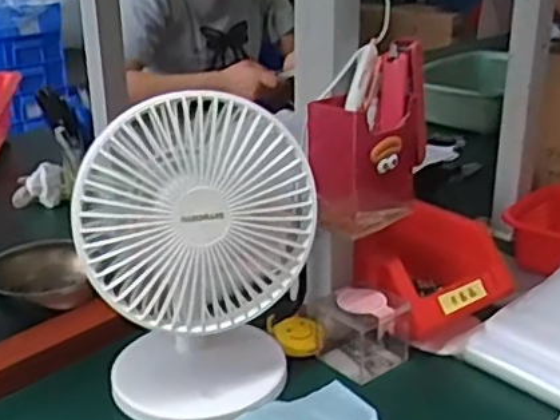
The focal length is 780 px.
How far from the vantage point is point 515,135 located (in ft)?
2.717

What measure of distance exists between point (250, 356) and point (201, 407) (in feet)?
0.230

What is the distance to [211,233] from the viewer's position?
535 millimetres

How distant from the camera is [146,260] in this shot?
0.532 m

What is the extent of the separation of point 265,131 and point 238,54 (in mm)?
1066

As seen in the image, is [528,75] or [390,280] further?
[528,75]

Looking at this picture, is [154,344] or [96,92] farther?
[96,92]

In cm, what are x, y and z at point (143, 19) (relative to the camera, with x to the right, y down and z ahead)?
(-24.6, -34.4, 143.0)

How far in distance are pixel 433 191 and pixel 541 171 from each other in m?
0.180

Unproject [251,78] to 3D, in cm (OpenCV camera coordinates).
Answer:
(-5.0, -23.4, 140.1)

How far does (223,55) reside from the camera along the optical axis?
5.123ft

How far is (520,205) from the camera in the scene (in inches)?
34.44

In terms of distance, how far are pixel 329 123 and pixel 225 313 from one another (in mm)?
156

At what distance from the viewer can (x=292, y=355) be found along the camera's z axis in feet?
2.131

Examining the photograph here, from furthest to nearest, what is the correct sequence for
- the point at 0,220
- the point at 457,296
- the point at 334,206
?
the point at 0,220 > the point at 457,296 > the point at 334,206

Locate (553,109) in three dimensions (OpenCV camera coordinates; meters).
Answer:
(0.328, -0.121, 0.933)

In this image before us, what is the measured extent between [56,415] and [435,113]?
2.857ft

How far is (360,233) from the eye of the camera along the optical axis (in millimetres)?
598

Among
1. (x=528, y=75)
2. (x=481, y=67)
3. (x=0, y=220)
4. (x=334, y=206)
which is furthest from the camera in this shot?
(x=481, y=67)

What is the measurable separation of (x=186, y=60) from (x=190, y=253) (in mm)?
1054

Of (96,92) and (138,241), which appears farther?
(96,92)

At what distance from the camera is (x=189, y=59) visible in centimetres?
153.2

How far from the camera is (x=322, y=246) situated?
25.62 inches
